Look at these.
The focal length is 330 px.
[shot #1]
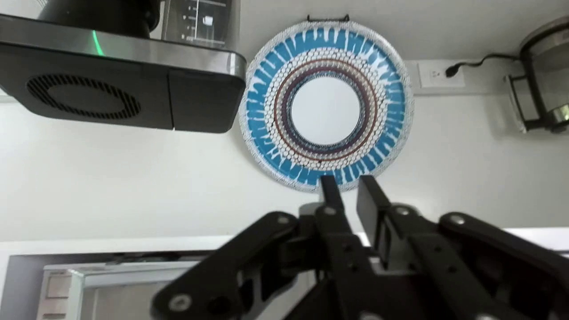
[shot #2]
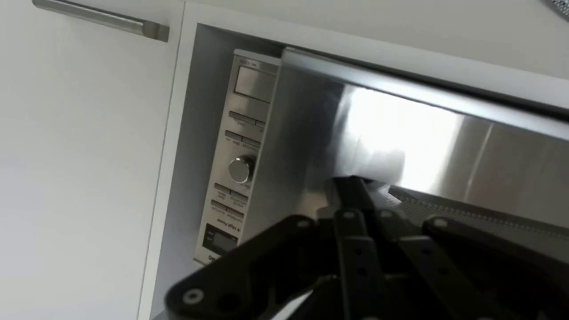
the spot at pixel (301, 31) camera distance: 28.4 centimetres
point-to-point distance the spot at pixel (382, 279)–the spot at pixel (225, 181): 29.5 centimetres
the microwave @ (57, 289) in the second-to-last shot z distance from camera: 45.0 centimetres
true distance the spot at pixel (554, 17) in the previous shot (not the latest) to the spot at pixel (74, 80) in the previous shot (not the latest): 97.9 centimetres
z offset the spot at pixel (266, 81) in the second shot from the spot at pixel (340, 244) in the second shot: 22.5 centimetres
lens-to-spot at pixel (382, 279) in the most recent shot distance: 8.5 centimetres
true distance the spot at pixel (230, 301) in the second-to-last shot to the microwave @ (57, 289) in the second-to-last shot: 49.1 centimetres
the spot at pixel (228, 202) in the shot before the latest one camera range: 81.1 centimetres
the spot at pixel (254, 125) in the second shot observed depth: 33.9 centimetres
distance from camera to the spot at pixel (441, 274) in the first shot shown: 8.6 centimetres
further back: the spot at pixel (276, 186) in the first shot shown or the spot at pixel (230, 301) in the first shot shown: The spot at pixel (276, 186) in the first shot shown
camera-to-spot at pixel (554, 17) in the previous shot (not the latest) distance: 76.1 centimetres
